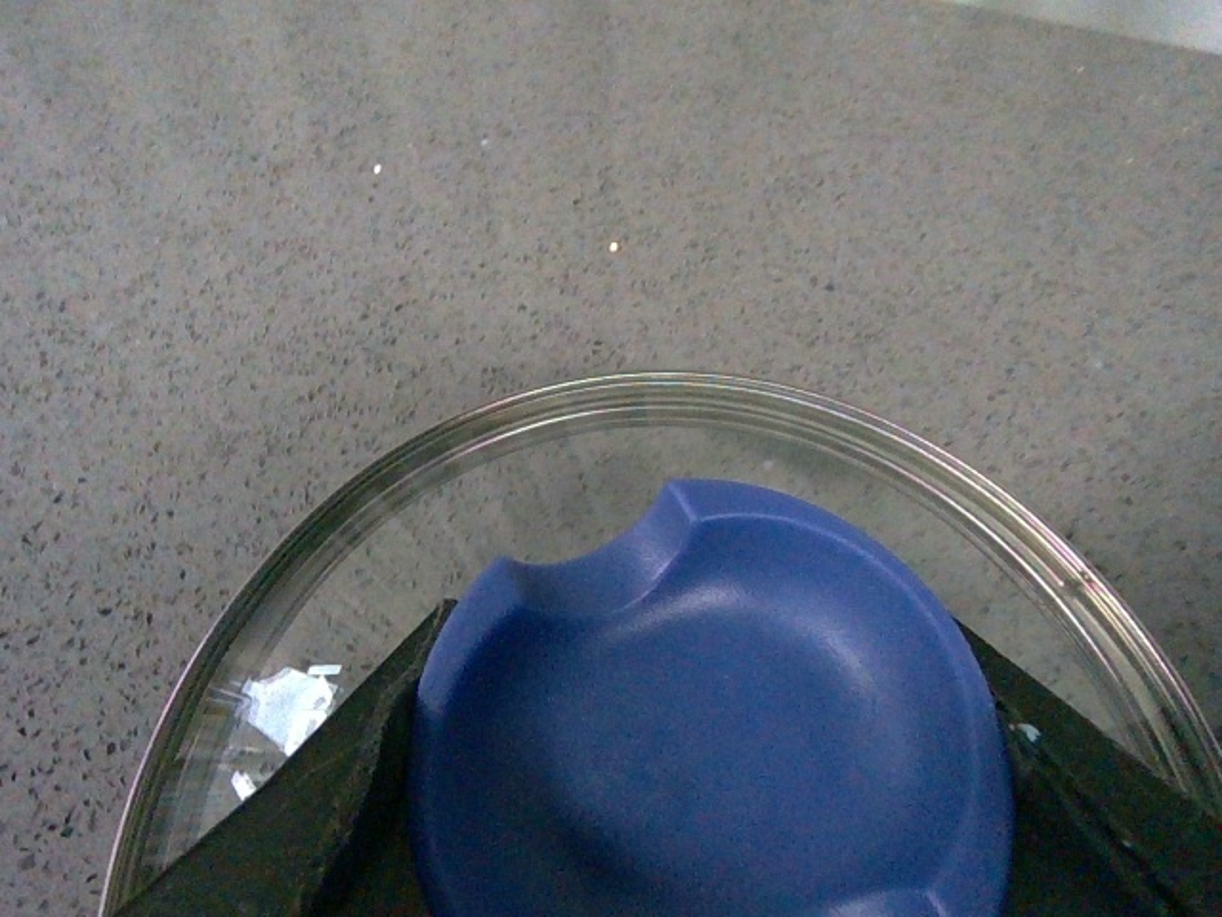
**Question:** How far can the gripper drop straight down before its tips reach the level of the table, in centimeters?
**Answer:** 7

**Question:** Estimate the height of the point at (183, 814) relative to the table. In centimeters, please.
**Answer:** 4

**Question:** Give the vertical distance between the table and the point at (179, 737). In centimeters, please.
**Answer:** 4

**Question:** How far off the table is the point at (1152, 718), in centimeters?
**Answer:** 5

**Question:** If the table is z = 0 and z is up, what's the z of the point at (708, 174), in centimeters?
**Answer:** 0

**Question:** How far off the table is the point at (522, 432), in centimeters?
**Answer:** 5

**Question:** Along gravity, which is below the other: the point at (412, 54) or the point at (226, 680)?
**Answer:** point at (412, 54)

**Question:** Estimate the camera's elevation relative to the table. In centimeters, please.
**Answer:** 17

